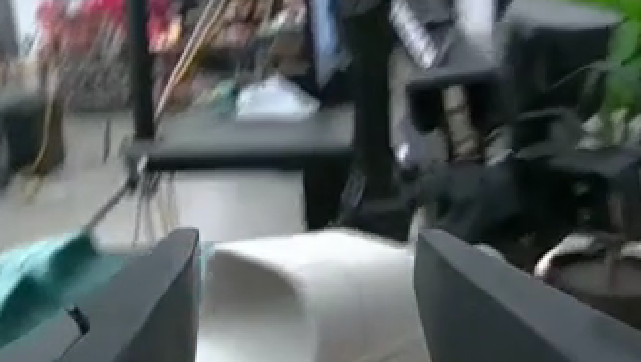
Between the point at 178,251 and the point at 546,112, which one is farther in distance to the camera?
the point at 546,112

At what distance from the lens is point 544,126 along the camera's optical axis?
0.40 metres

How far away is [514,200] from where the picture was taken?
390 millimetres

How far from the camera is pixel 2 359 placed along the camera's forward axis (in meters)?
0.06

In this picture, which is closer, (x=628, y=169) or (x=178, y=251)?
(x=178, y=251)

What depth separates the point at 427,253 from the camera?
103 mm

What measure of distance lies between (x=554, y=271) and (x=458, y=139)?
0.10 metres

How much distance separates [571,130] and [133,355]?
1.234 ft

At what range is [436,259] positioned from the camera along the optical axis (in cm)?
9.8

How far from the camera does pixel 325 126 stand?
3.840 feet

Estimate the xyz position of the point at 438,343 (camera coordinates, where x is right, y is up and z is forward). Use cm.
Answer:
(1.7, -2.4, 9.8)

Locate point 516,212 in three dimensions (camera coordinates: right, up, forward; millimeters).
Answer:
(115, -18, 392)

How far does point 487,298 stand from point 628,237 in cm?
33.8

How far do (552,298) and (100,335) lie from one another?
0.05 metres

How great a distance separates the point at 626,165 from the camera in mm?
379

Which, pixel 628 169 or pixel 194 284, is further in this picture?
pixel 628 169

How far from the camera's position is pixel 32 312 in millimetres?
478

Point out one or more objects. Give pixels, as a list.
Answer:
- grey sandal [296, 316]
